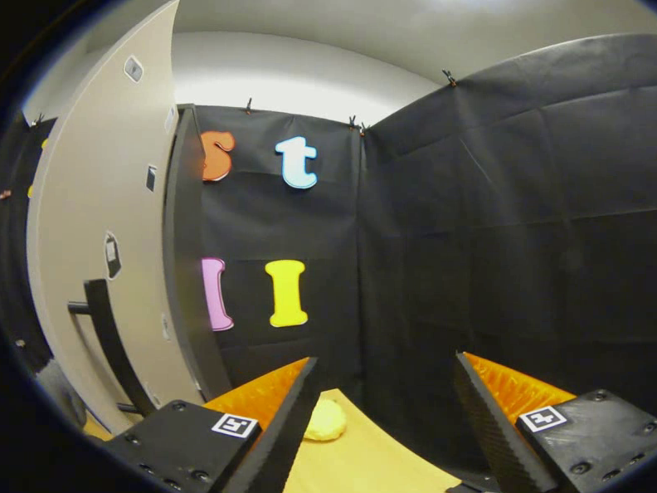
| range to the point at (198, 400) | 38.0cm. |
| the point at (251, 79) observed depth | 126.4cm. |
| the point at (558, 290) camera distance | 42.0cm. |
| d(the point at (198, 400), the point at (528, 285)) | 77.2cm. |
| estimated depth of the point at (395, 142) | 98.7cm. |
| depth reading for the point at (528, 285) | 49.2cm. |
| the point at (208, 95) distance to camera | 114.2cm. |
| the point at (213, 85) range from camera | 114.2cm. |
